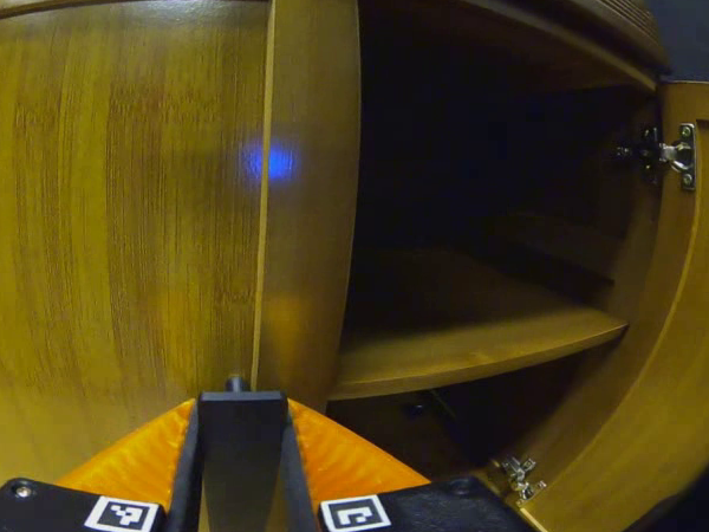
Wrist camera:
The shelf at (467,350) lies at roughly 20.8cm from the camera.
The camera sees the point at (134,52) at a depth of 8.6cm.
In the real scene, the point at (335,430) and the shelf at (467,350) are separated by 11.3cm, point to point.
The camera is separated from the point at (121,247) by 10.7cm.
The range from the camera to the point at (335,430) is 11.9cm.
